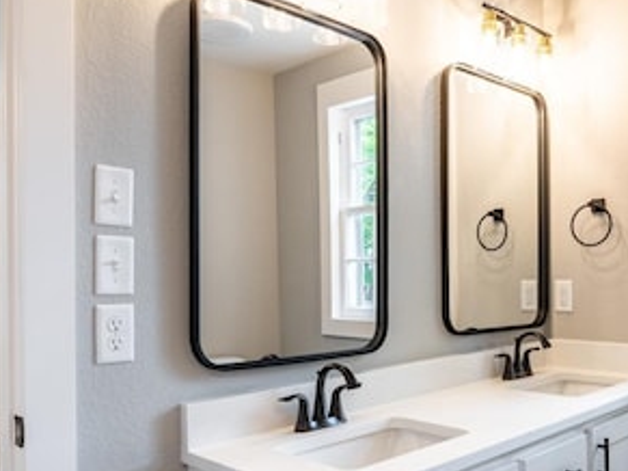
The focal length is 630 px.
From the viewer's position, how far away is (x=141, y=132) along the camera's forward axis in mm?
1476

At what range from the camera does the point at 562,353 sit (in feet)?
7.68

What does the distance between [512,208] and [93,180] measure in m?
1.48

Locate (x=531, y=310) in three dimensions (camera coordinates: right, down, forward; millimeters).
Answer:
(854, 290, 2342)

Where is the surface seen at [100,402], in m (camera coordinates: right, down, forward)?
(-0.43, 0.35, 1.37)

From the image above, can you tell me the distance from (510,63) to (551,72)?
255 mm

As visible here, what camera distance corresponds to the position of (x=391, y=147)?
1.95 m

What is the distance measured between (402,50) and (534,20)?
819 mm

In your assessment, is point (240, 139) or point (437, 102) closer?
point (240, 139)

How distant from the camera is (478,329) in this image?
7.06 feet

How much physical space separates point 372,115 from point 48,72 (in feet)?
2.84

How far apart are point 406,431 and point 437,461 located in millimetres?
402

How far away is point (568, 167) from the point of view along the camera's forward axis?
2.38m

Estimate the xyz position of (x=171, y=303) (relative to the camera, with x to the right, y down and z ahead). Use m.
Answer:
(-0.31, 0.16, 1.48)

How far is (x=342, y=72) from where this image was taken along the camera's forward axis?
1.82 metres

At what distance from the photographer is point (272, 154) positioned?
1.67 meters

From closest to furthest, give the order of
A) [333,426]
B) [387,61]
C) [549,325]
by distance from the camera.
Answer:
[333,426] → [387,61] → [549,325]

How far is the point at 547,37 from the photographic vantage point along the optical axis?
2.38 meters

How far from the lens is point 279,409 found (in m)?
1.60

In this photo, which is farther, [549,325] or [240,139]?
[549,325]

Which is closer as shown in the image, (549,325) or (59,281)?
(59,281)

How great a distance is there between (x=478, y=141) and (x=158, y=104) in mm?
1141

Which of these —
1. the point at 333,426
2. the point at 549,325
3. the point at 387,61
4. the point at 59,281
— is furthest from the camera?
the point at 549,325
